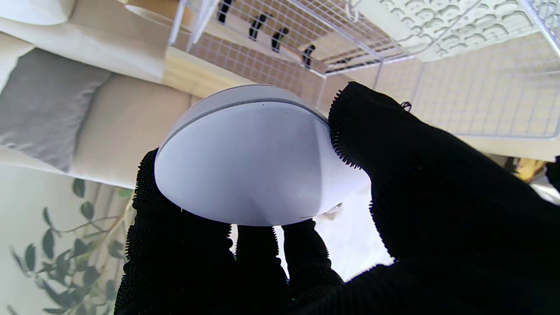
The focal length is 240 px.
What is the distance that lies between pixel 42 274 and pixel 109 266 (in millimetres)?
107

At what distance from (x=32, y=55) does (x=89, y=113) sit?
0.495 feet

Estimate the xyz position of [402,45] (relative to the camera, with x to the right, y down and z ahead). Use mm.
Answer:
(179, -155, 326)

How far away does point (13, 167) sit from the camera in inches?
15.91

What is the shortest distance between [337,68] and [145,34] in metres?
0.427

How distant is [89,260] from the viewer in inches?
17.67

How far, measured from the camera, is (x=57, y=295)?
1.429 feet

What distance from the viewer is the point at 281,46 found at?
0.554m

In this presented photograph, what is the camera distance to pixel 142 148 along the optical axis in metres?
0.461

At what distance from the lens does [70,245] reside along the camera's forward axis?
437mm

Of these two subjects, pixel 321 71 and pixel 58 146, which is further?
pixel 321 71

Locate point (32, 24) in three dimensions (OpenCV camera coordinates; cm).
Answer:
(-43.5, -24.4, 42.3)

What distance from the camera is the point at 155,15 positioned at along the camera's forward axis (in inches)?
18.23

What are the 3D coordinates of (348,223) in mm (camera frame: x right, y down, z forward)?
(239, 201, 747)

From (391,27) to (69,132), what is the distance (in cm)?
54.5

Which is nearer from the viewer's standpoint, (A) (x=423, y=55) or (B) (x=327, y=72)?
(A) (x=423, y=55)

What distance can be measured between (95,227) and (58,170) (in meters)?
0.123

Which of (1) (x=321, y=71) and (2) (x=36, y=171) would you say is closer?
(2) (x=36, y=171)

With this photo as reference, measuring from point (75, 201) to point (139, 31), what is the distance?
34.7 cm

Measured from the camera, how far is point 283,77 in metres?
0.574

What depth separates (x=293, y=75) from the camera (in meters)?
0.583
